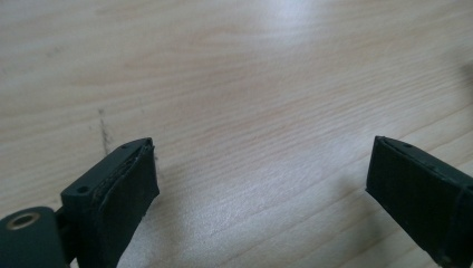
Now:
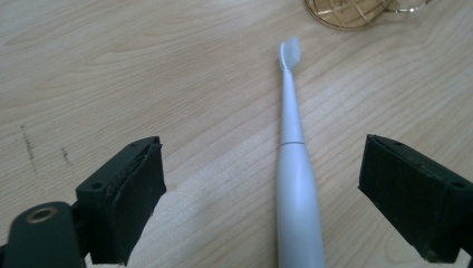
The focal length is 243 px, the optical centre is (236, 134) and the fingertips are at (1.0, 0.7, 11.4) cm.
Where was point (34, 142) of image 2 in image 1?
[113, 134]
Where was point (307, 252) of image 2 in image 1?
out of view
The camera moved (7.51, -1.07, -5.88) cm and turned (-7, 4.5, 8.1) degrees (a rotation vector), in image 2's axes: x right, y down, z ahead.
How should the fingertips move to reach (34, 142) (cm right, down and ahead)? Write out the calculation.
Same point in image 1: (113, 134)
Lens distortion: small
Without the rotation = (113, 134) rotated by (7, -4.5, -8.1) degrees = (87, 123)
Disparity in x = 87 - 34 = 53 px
Pixels from centre = 87 - 236 = -149 px
Depth = (focal length · move right - pixels from centre · move ahead) / disparity = (243 · 7.51 - (-149) · (-5.88)) / 53 = (1824.93 - 876.12) / 53 = 948.81 / 53 = 17.9 cm
Right of the camera ≈ -15.1 cm
Down from the camera ≈ 0.6 cm
Offset = (right, down, depth) - fingertips = (-15.1, 0.6, 17.9) - (1.0, 0.7, 11.4) = (-16.1, -0.1, 6.5) cm
Between the fingers? no
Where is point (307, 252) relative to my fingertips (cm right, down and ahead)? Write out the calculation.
Same point in image 1: out of view, so can't triangulate
Estimated depth ≈ 13.1 cm
Right of the camera = (x - centre x) · depth / focal length = (307 - 236) · 13.1 / 243 = 3.8 cm
Down from the camera = (y - centre y) · depth / focal length = (252 - 134) · 13.1 / 243 = 6.4 cm
Offset = (right, down, depth) - fingertips = (3.8, 6.4, 13.1) - (1.0, 0.7, 11.4) = (2.8, 5.7, 1.7) cm
Between the fingers? no
